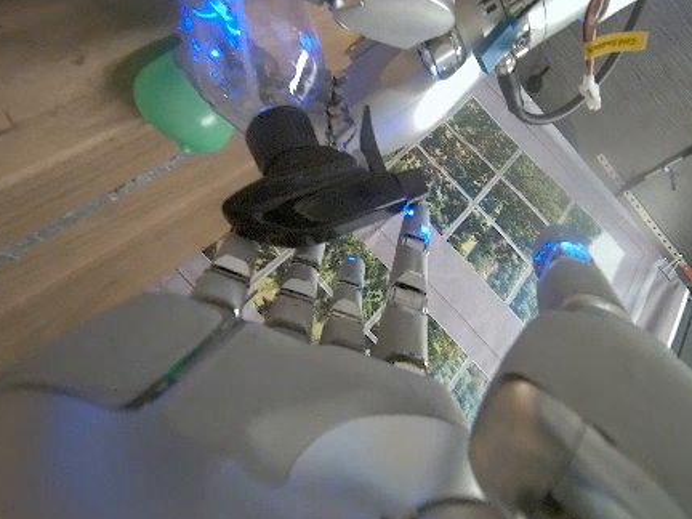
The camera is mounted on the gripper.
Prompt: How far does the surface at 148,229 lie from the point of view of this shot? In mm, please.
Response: Roughly 645 mm.

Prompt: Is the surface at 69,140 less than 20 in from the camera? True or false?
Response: true

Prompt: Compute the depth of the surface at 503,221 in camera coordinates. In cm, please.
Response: Approximately 100.3 cm.

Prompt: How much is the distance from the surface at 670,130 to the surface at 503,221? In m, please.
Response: About 1.282 m.

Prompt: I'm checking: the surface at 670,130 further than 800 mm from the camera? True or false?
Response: true

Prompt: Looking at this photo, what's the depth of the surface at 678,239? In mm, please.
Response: It's 1673 mm away.

